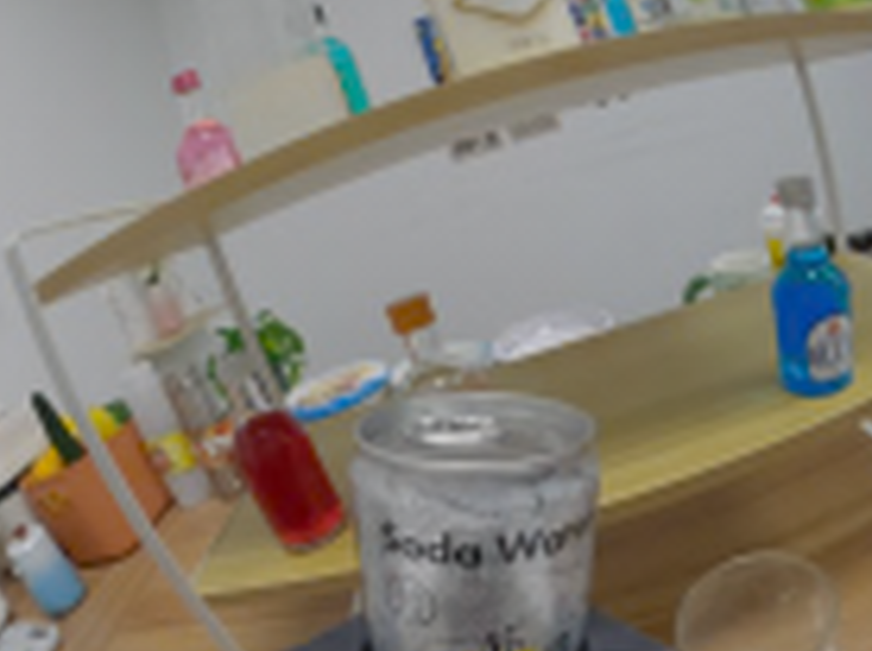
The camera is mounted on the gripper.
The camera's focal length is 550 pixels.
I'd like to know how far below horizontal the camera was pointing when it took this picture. 14 deg.
